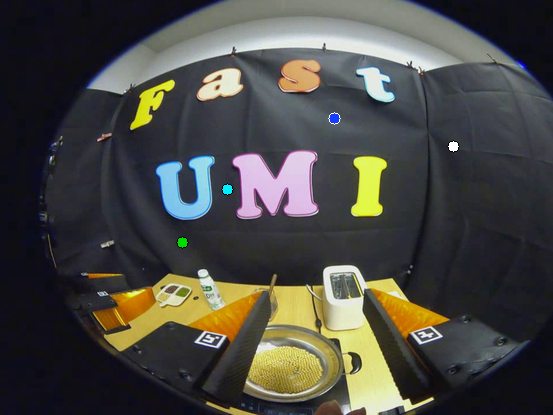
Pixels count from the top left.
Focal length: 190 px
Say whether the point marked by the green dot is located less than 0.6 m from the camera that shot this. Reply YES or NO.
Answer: NO.
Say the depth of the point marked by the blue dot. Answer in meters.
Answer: 0.79 m.
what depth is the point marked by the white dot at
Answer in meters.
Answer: 0.59 m.
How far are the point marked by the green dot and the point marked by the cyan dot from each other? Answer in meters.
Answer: 0.42 m.
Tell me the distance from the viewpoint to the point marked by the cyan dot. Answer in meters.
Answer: 0.88 m.
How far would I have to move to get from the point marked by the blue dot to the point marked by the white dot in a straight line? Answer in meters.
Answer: 0.67 m.
